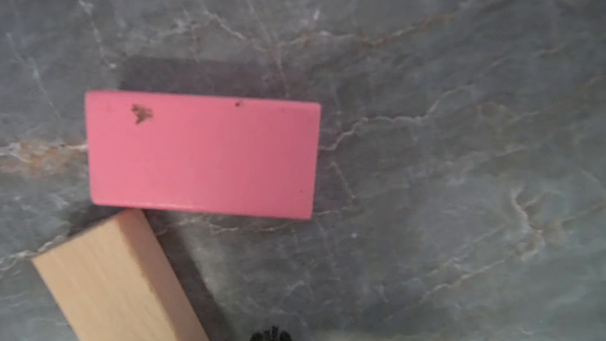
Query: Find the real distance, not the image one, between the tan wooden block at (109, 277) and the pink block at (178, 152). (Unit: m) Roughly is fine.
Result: 0.04m
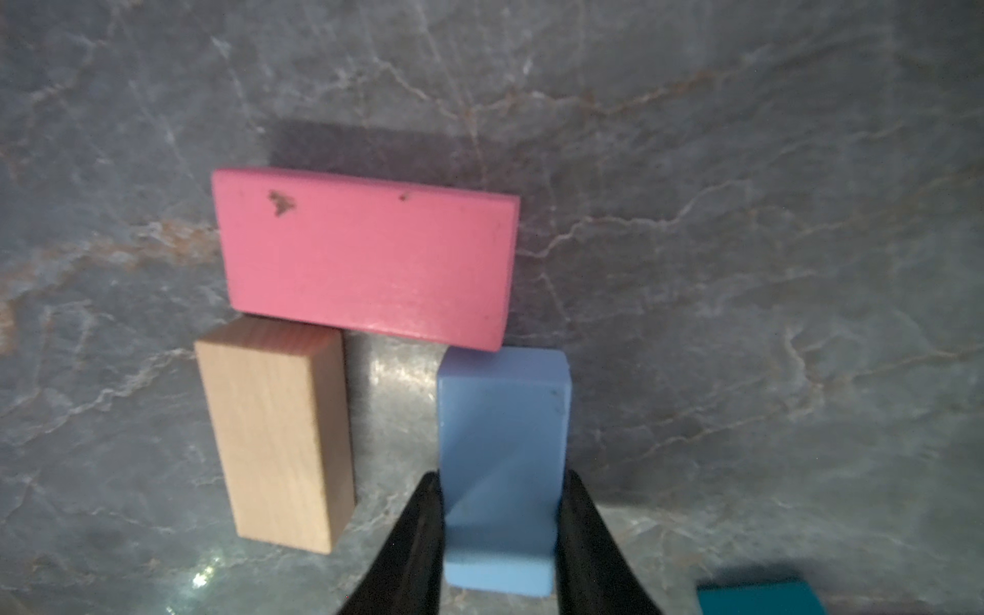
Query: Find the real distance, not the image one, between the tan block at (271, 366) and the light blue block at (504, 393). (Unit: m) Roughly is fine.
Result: 0.05m
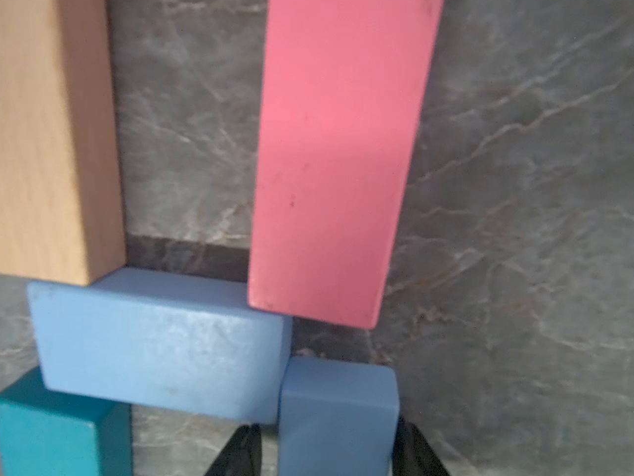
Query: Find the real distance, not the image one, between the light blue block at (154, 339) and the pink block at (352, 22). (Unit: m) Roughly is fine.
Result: 0.07m
